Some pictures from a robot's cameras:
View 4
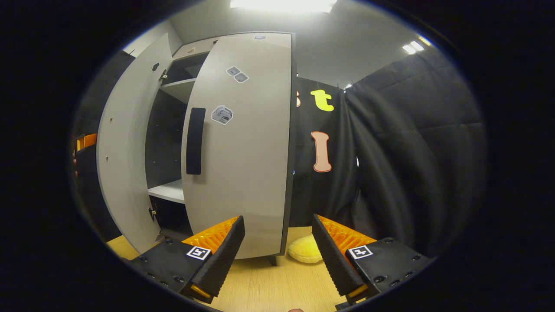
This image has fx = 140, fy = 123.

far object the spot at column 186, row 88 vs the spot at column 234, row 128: The spot at column 186, row 88.
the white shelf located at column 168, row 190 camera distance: 16.6 in.
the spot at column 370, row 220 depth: 30.2 in.
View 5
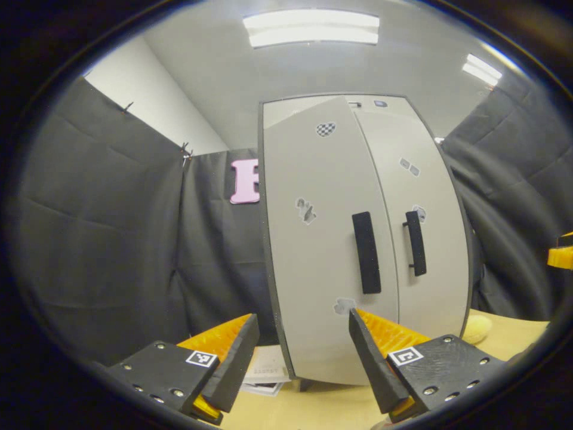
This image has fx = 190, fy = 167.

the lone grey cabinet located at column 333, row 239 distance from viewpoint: 13.6 in.
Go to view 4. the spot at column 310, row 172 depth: 35.1 in.
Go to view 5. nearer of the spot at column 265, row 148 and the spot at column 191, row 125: The spot at column 265, row 148.
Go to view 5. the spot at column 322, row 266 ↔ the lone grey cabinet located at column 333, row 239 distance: 2.4 in.
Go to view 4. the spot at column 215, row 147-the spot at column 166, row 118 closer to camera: The spot at column 215, row 147.
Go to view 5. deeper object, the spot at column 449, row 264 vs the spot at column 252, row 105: The spot at column 252, row 105.
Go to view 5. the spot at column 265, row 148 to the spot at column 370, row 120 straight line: 12.2 in.
